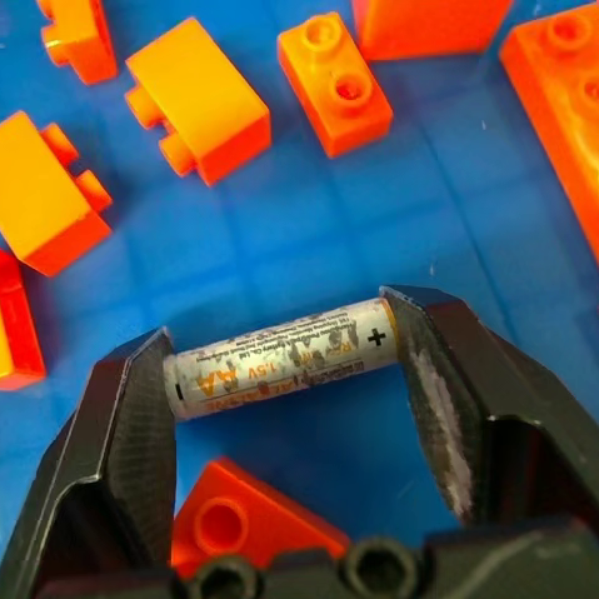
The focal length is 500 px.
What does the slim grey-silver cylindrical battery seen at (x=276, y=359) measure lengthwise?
0.046 meters
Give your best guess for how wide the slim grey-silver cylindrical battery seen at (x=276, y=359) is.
0.013 meters
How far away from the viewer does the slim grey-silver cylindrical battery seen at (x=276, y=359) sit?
0.096 meters
